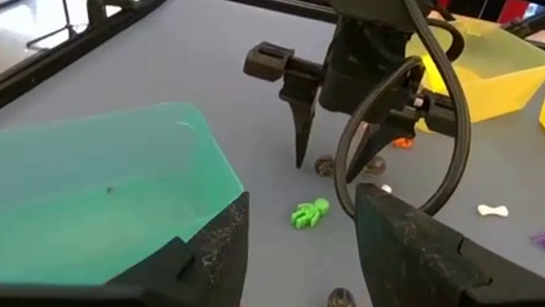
Question: Depth order question: does point (404, 10) come after point (143, 250) going away from the camera? (Y/N)
Answer: N

Question: Estimate the distance from the camera to point (174, 65). Measure in meters.
Answer: Roughly 0.509 m

Question: What's the z-distance of point (252, 196) from the camera? Measure in meters.
Answer: Roughly 0.357 m

Question: Point (264, 75) vs point (363, 61), which is nearer the lens?
Answer: Point (363, 61)

